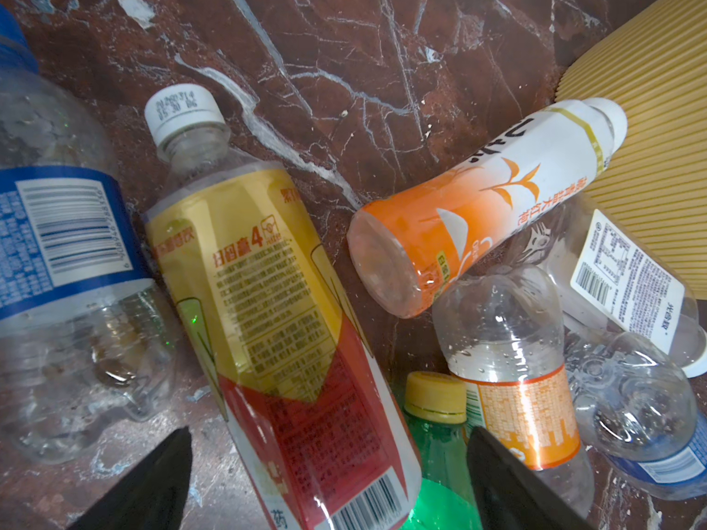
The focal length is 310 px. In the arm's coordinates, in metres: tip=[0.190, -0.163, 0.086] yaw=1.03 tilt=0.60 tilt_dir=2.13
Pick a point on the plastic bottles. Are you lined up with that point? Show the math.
Plastic bottles: pixel (279, 328)
Spot straight below the gripper: (312, 427)
Error right in the image ≈ -0.012 m
Error up in the image ≈ 0.031 m
Image right, in the arm's axes = (cos(yaw), sin(yaw)) = (cos(1.03), sin(1.03)) = (0.515, 0.857)
Image up, in the arm's axes = (-sin(yaw), cos(yaw)) = (-0.857, 0.515)
Move = error right * image right + error up * image up = -0.012 * (0.515, 0.857) + 0.031 * (-0.857, 0.515) = (-0.033, 0.006) m
Target = tip + move = (0.190, -0.163) + (-0.033, 0.006) = (0.157, -0.157) m
Length of the move = sqrt((-0.033)^2 + 0.006^2) = 0.034 m
Lined up (within 0.02 m)? 0.034 >= 0.02, so no
